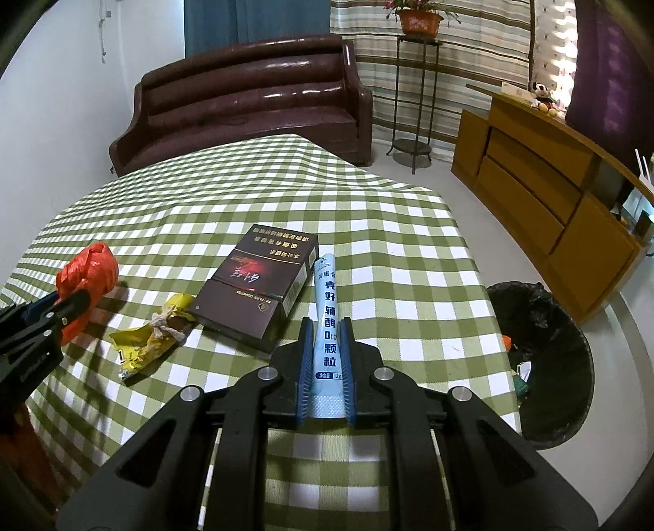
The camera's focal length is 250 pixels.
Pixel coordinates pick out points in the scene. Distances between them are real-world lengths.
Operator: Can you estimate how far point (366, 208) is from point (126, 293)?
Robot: 9.4 inches
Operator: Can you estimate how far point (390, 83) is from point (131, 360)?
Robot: 84.0 inches
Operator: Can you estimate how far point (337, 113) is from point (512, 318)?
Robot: 64.7 inches
